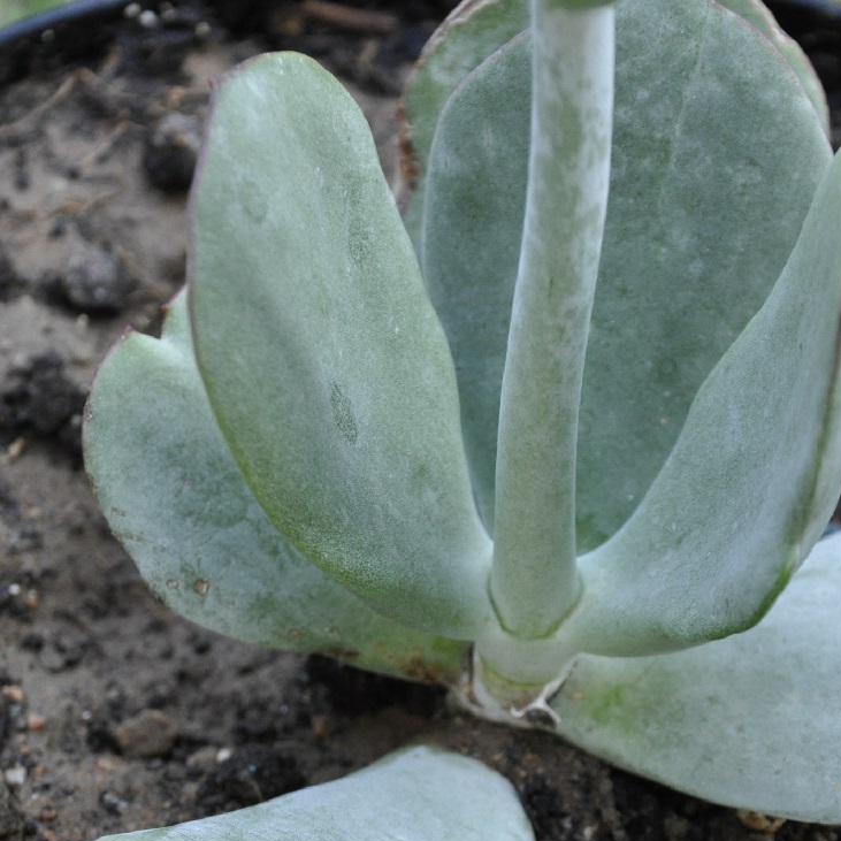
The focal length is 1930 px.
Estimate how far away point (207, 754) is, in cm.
32.4
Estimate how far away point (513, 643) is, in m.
0.300
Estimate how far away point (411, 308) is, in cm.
27.4
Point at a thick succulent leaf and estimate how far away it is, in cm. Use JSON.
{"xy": [333, 348], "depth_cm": 25.4}
